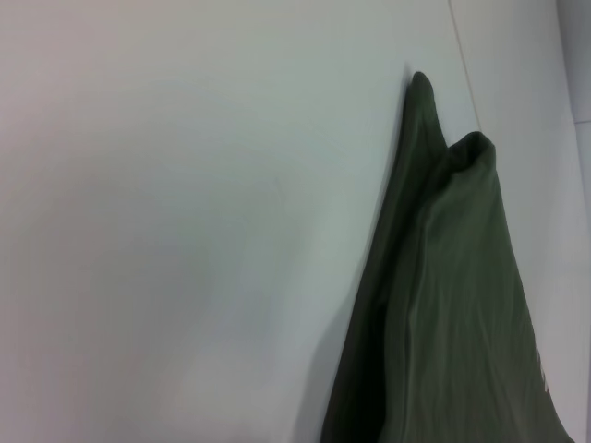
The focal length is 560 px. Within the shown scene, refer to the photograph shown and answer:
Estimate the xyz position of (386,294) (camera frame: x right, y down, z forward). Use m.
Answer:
(0.046, 0.033, 0.266)

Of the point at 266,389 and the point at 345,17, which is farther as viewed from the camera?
the point at 345,17

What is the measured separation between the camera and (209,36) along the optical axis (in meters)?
0.17

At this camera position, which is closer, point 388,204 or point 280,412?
point 280,412

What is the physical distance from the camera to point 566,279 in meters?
0.85

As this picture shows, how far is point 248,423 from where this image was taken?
0.17 metres

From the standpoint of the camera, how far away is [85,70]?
13.0cm

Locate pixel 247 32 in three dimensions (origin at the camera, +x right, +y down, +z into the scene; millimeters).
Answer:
(-14, -64, 186)

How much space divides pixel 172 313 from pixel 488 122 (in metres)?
0.39

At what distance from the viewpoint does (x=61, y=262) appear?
4.80 inches

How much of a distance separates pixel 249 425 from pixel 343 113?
0.14m

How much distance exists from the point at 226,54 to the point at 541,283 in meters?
0.58

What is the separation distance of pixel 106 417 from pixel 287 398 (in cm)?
7.7

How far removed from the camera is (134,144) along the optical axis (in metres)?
0.14

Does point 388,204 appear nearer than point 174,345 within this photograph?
No

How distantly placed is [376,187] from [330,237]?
0.182ft

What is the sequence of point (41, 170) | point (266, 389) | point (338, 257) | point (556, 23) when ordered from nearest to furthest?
point (41, 170), point (266, 389), point (338, 257), point (556, 23)

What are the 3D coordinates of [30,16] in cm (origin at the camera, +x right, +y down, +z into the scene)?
(-5.4, -4.4, 11.9)

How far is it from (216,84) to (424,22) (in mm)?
217

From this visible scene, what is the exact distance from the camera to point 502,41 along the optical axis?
527 mm

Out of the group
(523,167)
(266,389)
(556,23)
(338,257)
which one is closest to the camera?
(266,389)

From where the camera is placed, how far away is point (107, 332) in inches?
5.17

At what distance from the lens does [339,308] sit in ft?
0.76
